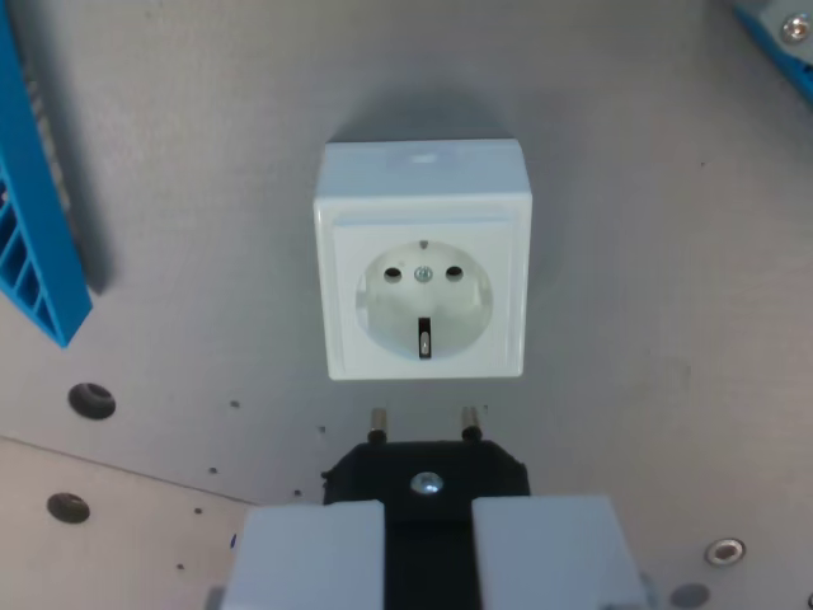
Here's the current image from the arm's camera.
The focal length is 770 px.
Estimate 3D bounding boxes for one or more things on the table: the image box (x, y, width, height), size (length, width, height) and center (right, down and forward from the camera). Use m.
white power socket: [314, 140, 218, 240], [0.061, 0.059, 0.048], [0.006, -0.016, 0.243] m

